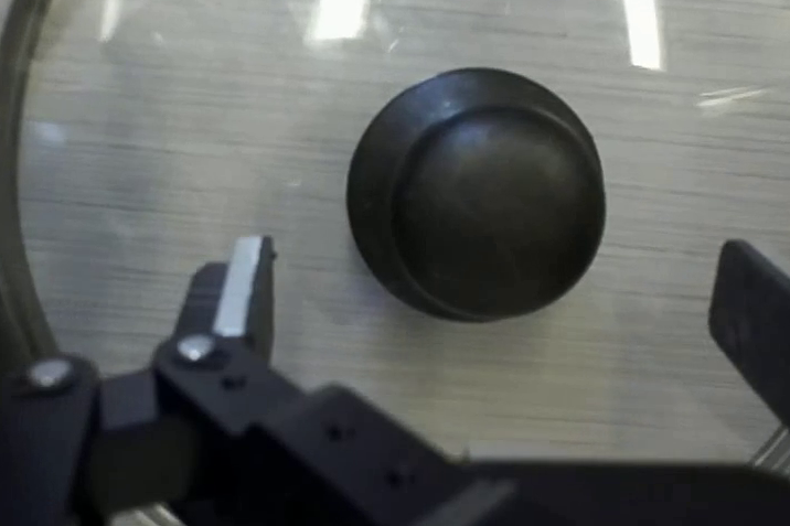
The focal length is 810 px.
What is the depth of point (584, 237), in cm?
18.0
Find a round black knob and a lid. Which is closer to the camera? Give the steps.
Round black knob: pixel (477, 201), depth ≈ 17.7 cm
Lid: pixel (462, 30), depth ≈ 22.5 cm
Comparison: 17.7 < 22.5
Closer to the camera: round black knob
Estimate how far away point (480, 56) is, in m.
0.226
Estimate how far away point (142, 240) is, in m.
0.229
